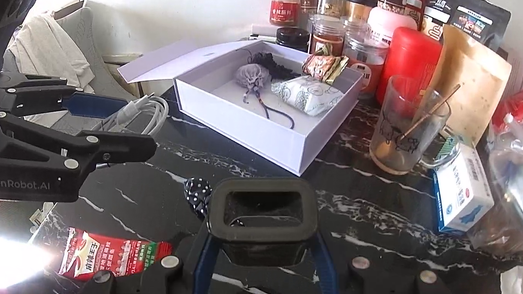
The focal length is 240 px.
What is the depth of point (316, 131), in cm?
26.6
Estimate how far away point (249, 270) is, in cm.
20.1
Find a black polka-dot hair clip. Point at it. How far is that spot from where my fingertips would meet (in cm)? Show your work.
Where the fingertips would meet: at (265, 219), depth ≈ 12.9 cm
Black polka-dot hair clip: at (198, 191), depth ≈ 23.7 cm
Forward = object depth - fingertip depth = 23.7 - 12.9 = 10.8 cm
Right of the fingertips ≈ -6.9 cm
Down from the fingertips ≈ 0.2 cm
Distance = √(forward² + right² + down²) = √(10.8² + (-6.9)² + 0.2²) = 12.8 cm
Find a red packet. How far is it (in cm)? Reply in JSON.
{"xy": [89, 253], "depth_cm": 18.0}
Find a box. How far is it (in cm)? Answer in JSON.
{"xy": [463, 194], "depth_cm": 19.3}
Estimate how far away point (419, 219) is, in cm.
23.8
